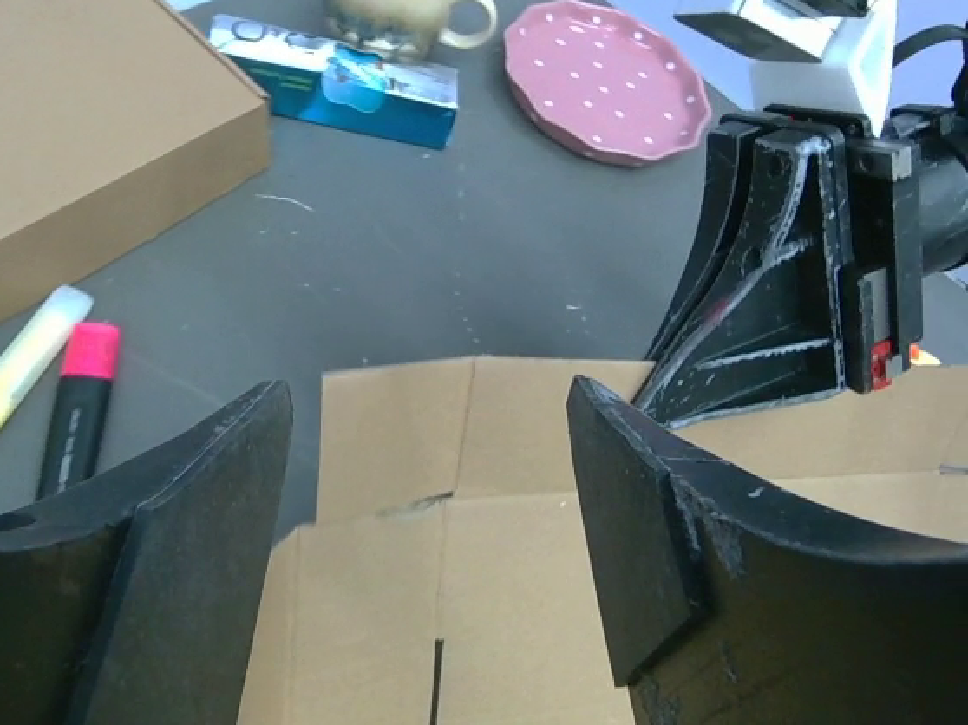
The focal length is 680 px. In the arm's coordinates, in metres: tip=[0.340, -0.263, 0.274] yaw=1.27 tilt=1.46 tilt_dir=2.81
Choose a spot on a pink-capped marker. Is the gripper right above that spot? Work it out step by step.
Pink-capped marker: at (75, 415)
Where the gripper would land: (363, 530)
Offset right in the picture ≈ -0.143 m
Offset up in the picture ≈ 0.083 m
Picture right, in the arm's axes = (cos(yaw), sin(yaw)) = (cos(1.27), sin(1.27)) = (0.296, 0.955)
Picture up, in the arm's axes = (-sin(yaw), cos(yaw)) = (-0.955, 0.296)
Move = offset right × picture right + offset up × picture up = -0.143 × (0.296, 0.955) + 0.083 × (-0.955, 0.296) = (-0.122, -0.112) m
Target = tip + move = (0.340, -0.263) + (-0.122, -0.112) = (0.218, -0.375) m
Length of the move = √((-0.122)² + (-0.112)²) = 0.166 m
Lined up (within 0.02 m)? 0.166 ≥ 0.02, so no
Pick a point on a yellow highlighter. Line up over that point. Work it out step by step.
Yellow highlighter: at (6, 403)
Where the gripper would land: (363, 530)
Offset right in the picture ≈ -0.180 m
Offset up in the picture ≈ 0.088 m
Picture right, in the arm's axes = (cos(yaw), sin(yaw)) = (cos(1.27), sin(1.27)) = (0.296, 0.955)
Picture up, in the arm's axes = (-sin(yaw), cos(yaw)) = (-0.955, 0.296)
Move = offset right × picture right + offset up × picture up = -0.180 × (0.296, 0.955) + 0.088 × (-0.955, 0.296) = (-0.137, -0.146) m
Target = tip + move = (0.340, -0.263) + (-0.137, -0.146) = (0.203, -0.409) m
Length of the move = √((-0.137)² + (-0.146)²) = 0.200 m
Lined up to begin with (within 0.02 m)? 0.200 ≥ 0.02, so no
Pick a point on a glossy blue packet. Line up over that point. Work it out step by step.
Glossy blue packet: at (335, 66)
Where the gripper would land: (363, 530)
Offset right in the picture ≈ -0.029 m
Offset up in the picture ≈ 0.356 m
Picture right, in the arm's axes = (cos(yaw), sin(yaw)) = (cos(1.27), sin(1.27)) = (0.296, 0.955)
Picture up, in the arm's axes = (-sin(yaw), cos(yaw)) = (-0.955, 0.296)
Move = offset right × picture right + offset up × picture up = -0.029 × (0.296, 0.955) + 0.356 × (-0.955, 0.296) = (-0.349, 0.078) m
Target = tip + move = (0.340, -0.263) + (-0.349, 0.078) = (-0.009, -0.185) m
Length of the move = √((-0.349)² + 0.078²) = 0.358 m
Lined up to begin with (within 0.02 m)? 0.358 ≥ 0.02, so no
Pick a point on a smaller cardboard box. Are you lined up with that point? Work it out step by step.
Smaller cardboard box: at (33, 120)
Where the gripper would land: (363, 530)
Offset right in the picture ≈ -0.197 m
Offset up in the picture ≈ 0.238 m
Picture right, in the arm's axes = (cos(yaw), sin(yaw)) = (cos(1.27), sin(1.27)) = (0.296, 0.955)
Picture up, in the arm's axes = (-sin(yaw), cos(yaw)) = (-0.955, 0.296)
Move = offset right × picture right + offset up × picture up = -0.197 × (0.296, 0.955) + 0.238 × (-0.955, 0.296) = (-0.286, -0.118) m
Target = tip + move = (0.340, -0.263) + (-0.286, -0.118) = (0.054, -0.381) m
Length of the move = √((-0.286)² + (-0.118)²) = 0.309 m
Lined up (within 0.02 m)? 0.309 ≥ 0.02, so no
